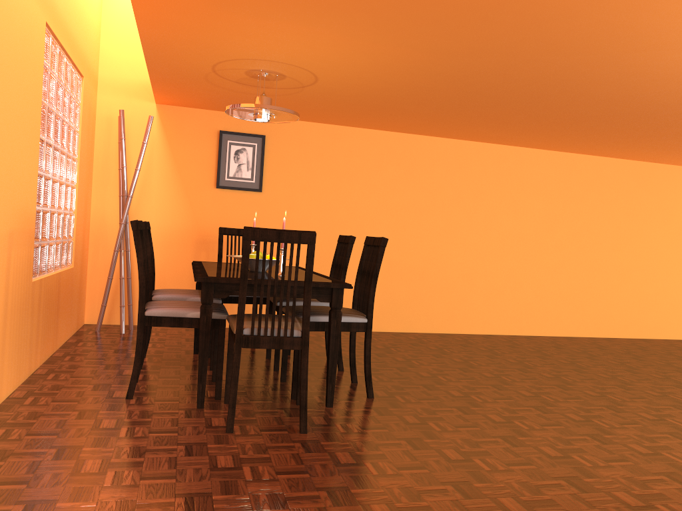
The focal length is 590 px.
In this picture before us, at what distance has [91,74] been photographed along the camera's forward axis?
4.13 meters

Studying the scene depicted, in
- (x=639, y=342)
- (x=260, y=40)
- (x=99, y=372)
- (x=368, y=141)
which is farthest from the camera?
(x=639, y=342)

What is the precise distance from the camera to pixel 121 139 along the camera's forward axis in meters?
4.16

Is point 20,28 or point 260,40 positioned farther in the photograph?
point 260,40

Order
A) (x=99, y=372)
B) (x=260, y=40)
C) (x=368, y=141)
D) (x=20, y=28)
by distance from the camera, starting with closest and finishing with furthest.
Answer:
1. (x=20, y=28)
2. (x=260, y=40)
3. (x=99, y=372)
4. (x=368, y=141)

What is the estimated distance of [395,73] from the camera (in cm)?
328

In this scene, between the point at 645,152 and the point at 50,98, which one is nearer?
the point at 50,98

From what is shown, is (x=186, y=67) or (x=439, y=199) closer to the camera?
(x=186, y=67)

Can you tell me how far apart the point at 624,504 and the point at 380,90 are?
263cm

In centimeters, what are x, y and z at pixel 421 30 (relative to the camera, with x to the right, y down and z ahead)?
(35, -99, 259)

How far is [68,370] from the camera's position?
3.05 metres

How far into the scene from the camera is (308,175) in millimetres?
4858

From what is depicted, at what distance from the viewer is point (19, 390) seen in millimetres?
2654

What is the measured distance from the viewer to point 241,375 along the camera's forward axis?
3202mm

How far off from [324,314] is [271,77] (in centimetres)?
156

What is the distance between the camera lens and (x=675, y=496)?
196cm

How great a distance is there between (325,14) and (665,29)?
139cm

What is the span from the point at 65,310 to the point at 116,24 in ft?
7.23

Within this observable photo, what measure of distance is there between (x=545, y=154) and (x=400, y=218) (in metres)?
1.52

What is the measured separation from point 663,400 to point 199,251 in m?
3.33

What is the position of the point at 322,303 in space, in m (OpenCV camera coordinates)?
(-0.11, 0.28, 3.42)

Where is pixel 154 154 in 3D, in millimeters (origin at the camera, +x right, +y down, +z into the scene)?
(-1432, -781, 4544)

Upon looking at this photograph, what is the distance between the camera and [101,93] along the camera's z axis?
4.43 meters
